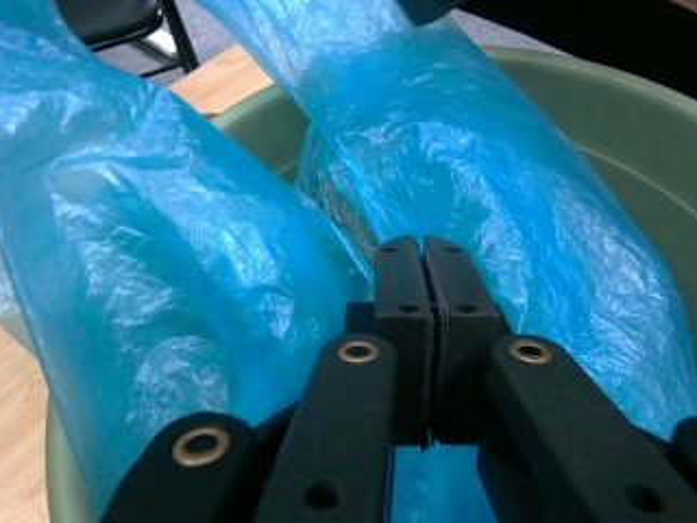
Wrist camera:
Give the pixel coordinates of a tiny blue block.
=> tiny blue block not visible
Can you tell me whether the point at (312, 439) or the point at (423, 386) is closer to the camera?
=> the point at (312, 439)
